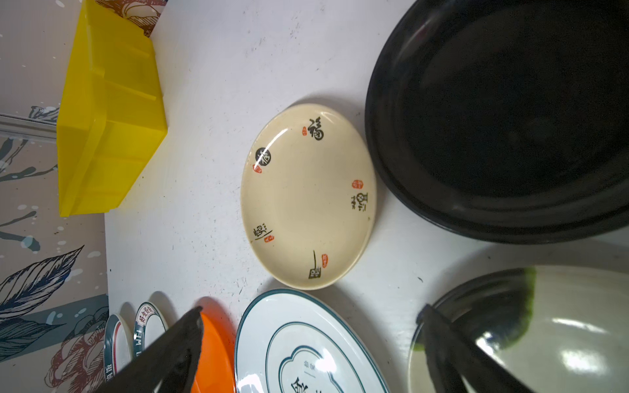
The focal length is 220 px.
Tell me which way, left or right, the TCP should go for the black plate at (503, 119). right
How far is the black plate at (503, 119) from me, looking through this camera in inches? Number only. 4.9
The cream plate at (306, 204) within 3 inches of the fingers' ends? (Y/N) N
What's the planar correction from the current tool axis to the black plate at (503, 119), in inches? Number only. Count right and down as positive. 4.3, -2.6
